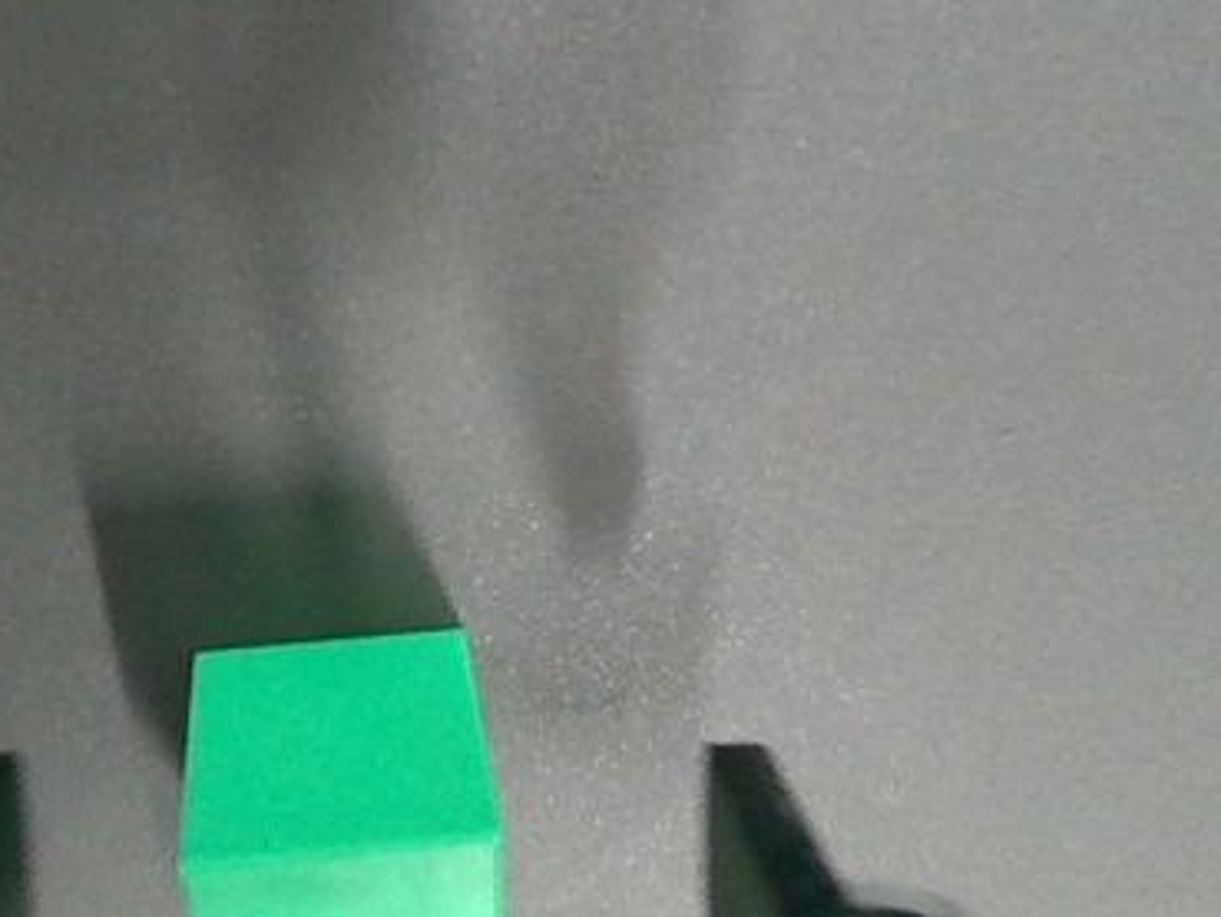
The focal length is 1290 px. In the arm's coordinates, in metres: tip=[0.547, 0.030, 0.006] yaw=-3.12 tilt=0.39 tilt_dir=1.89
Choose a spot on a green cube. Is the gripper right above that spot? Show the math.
Green cube: pixel (345, 845)
Going straight down, the gripper lands at: (369, 843)
Offset right in the image ≈ -0.003 m
Offset up in the image ≈ 0.025 m
Image right, in the arm's axes = (cos(yaw), sin(yaw)) = (cos(-3.12), sin(-3.12)) = (-1.000, -0.022)
Image up, in the arm's axes = (-sin(yaw), cos(yaw)) = (0.022, -1.000)
Move = offset right * image right + offset up * image up = -0.003 * (-1.000, -0.022) + 0.025 * (0.022, -1.000) = (0.004, -0.025) m
Target = tip + move = (0.547, 0.030) + (0.004, -0.025) = (0.551, 0.005) m
Distance to move = sqrt(0.004^2 + (-0.025)^2) = 0.025 m
Lined up (within 0.02 m)? 0.025 >= 0.02, so no
